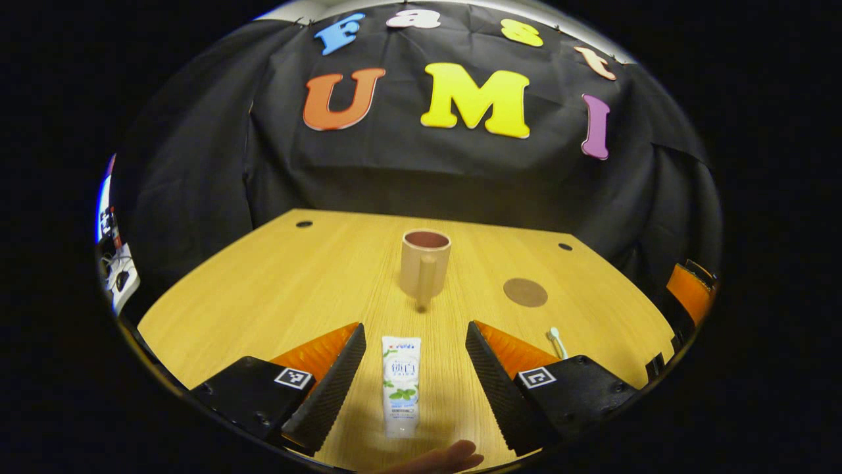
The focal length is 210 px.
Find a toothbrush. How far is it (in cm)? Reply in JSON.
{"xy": [556, 337], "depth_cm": 21.9}
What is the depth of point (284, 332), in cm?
20.9
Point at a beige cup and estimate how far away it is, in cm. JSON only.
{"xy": [424, 263], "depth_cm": 26.9}
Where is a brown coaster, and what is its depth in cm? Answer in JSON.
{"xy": [525, 291], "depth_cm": 33.6}
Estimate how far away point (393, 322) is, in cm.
26.3
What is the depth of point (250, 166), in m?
0.554
